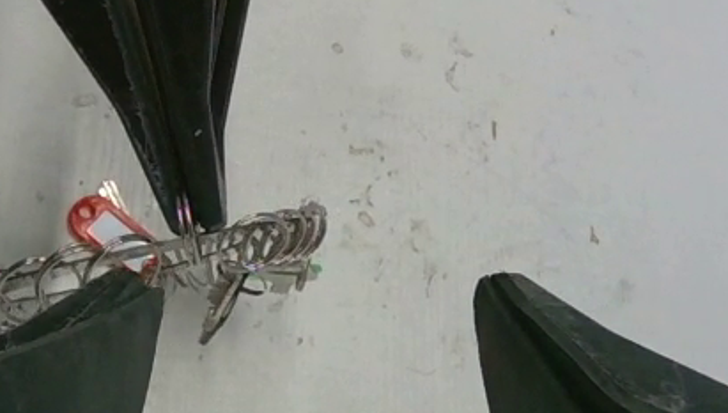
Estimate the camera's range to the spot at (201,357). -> around 35.1 cm
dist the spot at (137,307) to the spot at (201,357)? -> around 22.6 cm
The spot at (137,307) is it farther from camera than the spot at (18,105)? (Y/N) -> N
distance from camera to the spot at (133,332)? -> around 13.2 cm
